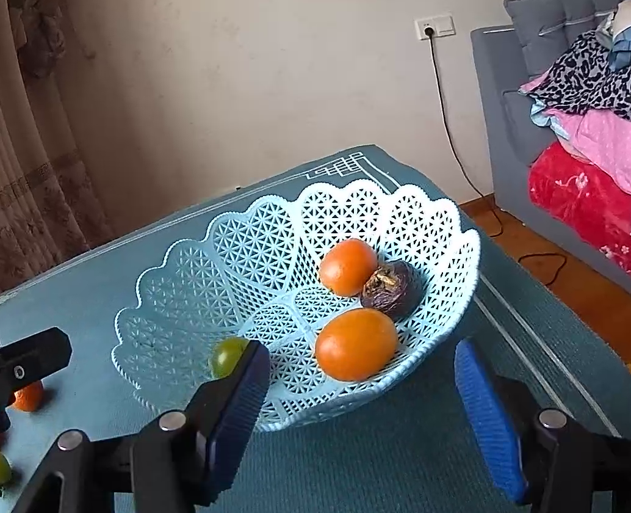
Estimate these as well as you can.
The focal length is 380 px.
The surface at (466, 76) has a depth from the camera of 143 cm.
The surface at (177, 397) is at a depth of 18 cm.
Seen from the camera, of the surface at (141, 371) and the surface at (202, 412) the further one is the surface at (141, 371).
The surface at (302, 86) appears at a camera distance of 136 cm.
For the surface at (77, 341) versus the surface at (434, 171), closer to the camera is the surface at (77, 341).
